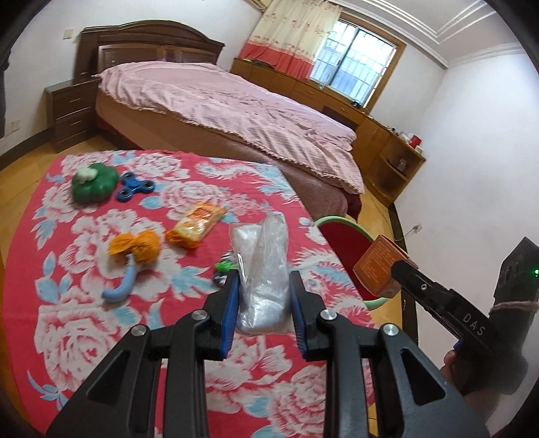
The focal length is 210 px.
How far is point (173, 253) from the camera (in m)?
0.251
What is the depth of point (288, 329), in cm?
10.1
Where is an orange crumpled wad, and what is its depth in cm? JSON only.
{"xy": [136, 248], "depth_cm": 20.4}
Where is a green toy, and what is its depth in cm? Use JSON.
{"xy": [94, 185], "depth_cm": 23.4}
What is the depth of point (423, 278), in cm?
12.9
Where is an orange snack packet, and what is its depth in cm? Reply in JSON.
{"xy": [197, 224], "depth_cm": 27.3}
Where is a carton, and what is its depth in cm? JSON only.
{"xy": [377, 266], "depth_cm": 17.7}
